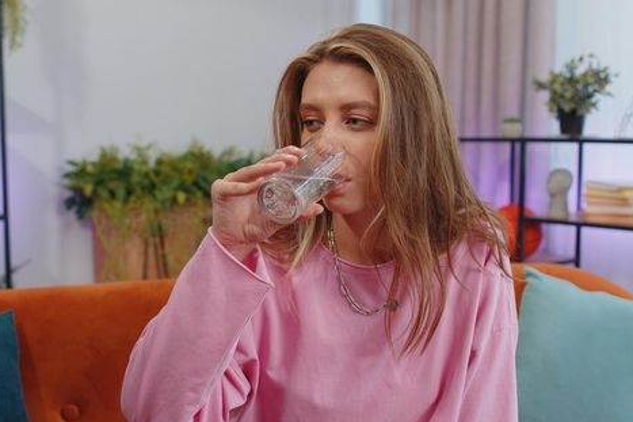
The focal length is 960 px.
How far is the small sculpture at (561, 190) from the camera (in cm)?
383.2
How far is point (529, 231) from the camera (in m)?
3.984
